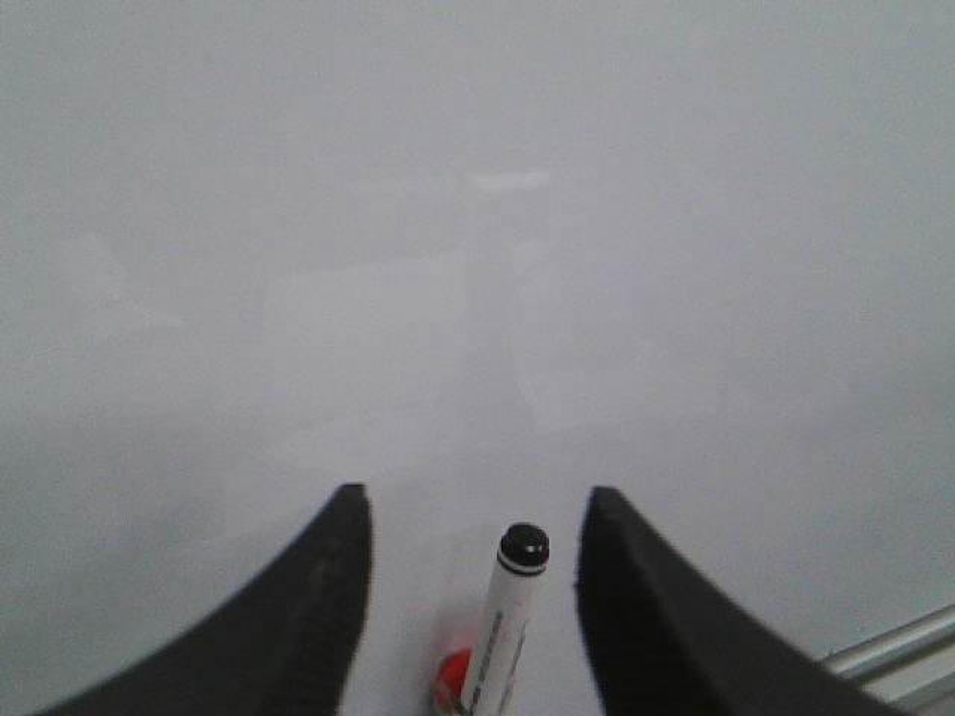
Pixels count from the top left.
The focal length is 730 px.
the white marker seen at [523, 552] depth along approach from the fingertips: 75 millimeters
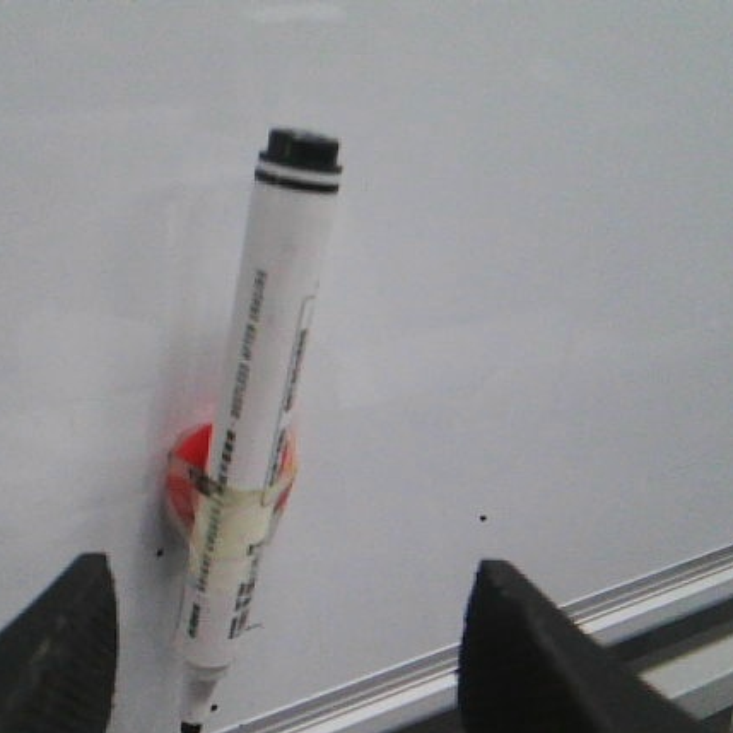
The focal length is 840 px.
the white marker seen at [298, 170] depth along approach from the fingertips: 50 millimeters
